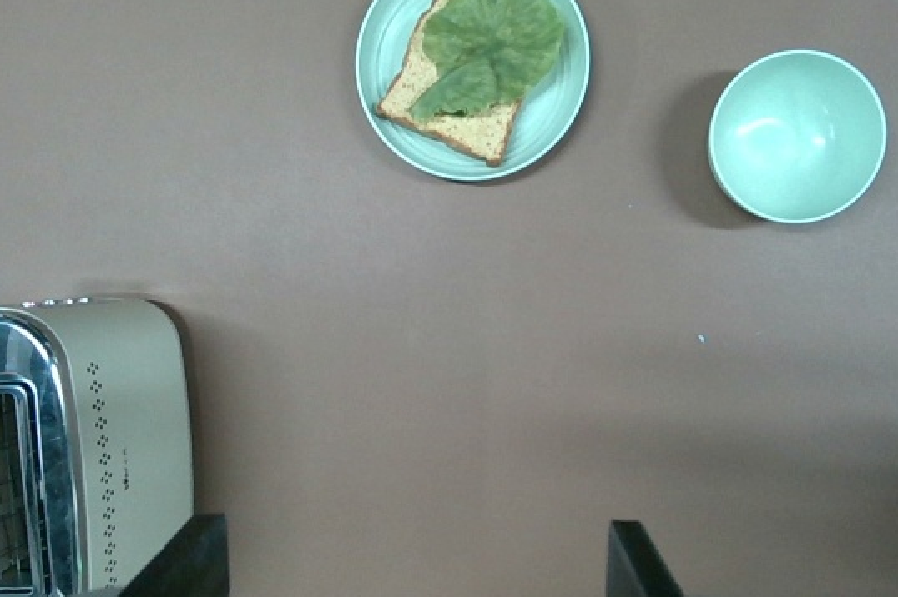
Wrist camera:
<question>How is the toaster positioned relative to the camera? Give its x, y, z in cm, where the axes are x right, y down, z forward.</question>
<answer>(-27.1, 5.7, 43.2)</answer>
